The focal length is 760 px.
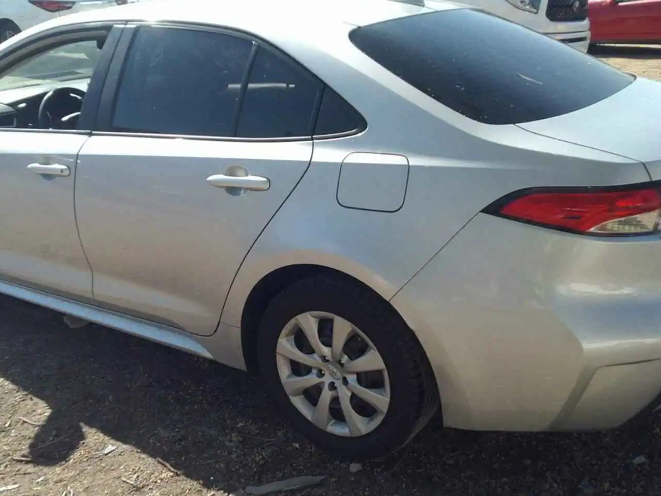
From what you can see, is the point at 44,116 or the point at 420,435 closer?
the point at 420,435

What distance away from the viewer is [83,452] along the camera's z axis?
2.98 metres

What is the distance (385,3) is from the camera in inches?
130

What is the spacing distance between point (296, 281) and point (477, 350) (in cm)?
71

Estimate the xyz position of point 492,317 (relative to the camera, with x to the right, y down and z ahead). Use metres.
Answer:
(0.51, 0.22, 2.40)

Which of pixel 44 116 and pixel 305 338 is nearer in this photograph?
pixel 305 338

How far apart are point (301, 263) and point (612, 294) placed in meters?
1.03

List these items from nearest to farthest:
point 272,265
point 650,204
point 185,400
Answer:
point 650,204, point 272,265, point 185,400

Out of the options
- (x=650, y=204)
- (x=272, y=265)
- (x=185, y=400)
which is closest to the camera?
(x=650, y=204)

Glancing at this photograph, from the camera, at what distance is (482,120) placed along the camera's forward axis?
254 cm

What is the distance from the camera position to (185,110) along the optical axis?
3121 millimetres

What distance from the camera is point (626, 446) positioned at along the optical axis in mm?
2909

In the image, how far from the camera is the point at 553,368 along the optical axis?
2393 millimetres

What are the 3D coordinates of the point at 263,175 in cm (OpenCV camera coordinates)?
(-25, -27, 278)

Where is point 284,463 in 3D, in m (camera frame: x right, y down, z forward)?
(-0.18, 0.83, 2.90)

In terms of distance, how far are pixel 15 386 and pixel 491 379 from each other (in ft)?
7.28

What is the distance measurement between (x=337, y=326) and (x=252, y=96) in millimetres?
968

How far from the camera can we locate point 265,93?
293cm

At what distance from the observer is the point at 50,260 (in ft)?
11.7

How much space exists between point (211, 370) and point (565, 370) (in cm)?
177

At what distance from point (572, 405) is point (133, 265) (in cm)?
185

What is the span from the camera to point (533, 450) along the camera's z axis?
2922 mm
